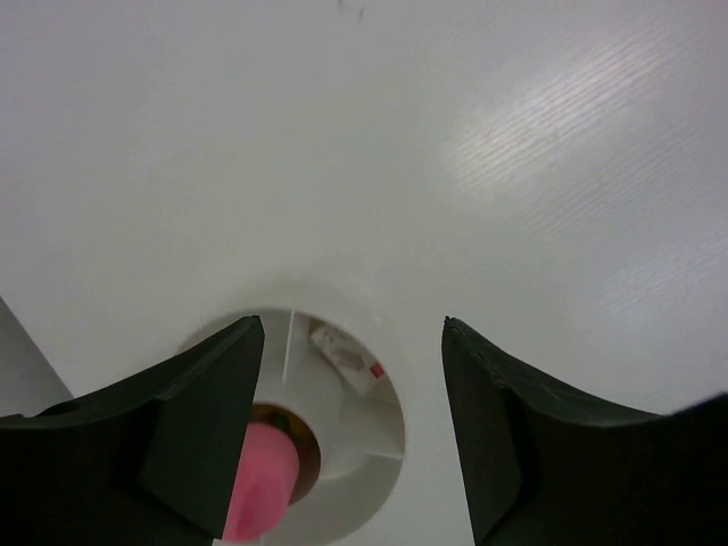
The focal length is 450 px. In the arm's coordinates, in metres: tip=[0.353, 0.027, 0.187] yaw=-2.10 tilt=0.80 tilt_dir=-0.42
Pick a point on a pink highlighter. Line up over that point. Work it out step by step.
Pink highlighter: pixel (269, 465)
Spot straight below the gripper: (385, 279)
Offset right in the picture ≈ -0.043 m
Offset up in the picture ≈ -0.071 m
Picture right, in the arm's axes = (cos(yaw), sin(yaw)) = (cos(-2.10), sin(-2.10)) = (-0.505, -0.863)
Picture up, in the arm's axes = (-sin(yaw), cos(yaw)) = (0.863, -0.505)
Move = offset right × picture right + offset up × picture up = -0.043 × (-0.505, -0.863) + (-0.071) × (0.863, -0.505) = (-0.040, 0.073) m
Target = tip + move = (0.353, 0.027) + (-0.040, 0.073) = (0.313, 0.100) m
Distance to move = √((-0.040)² + 0.073²) = 0.083 m
Lined up already (within 0.02 m)? 0.083 ≥ 0.02, so no
